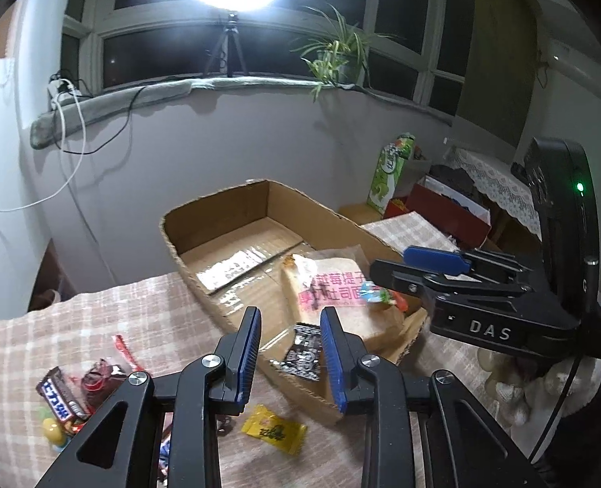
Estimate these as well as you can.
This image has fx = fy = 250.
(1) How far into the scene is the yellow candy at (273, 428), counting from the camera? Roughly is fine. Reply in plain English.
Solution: Approximately 6 inches.
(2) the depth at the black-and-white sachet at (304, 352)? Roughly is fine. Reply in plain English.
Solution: The black-and-white sachet at (304, 352) sits about 6 inches away.
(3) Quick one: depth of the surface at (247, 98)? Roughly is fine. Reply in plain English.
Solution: The depth is 20 inches.
